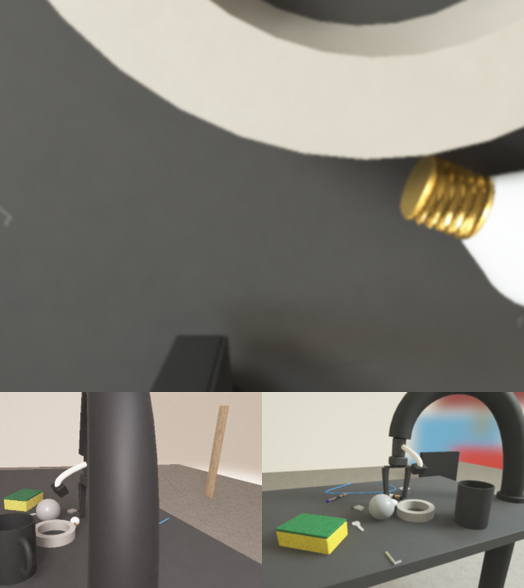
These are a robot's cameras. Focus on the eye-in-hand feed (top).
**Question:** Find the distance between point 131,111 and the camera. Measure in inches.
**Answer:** 4.7 inches

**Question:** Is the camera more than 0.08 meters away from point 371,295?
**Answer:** Yes

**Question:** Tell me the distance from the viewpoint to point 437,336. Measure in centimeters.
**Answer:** 13.7 centimeters

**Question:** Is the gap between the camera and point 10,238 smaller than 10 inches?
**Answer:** Yes

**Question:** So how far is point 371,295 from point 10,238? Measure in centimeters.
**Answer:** 7.2 centimeters

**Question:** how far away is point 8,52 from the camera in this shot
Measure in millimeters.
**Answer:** 117 millimeters

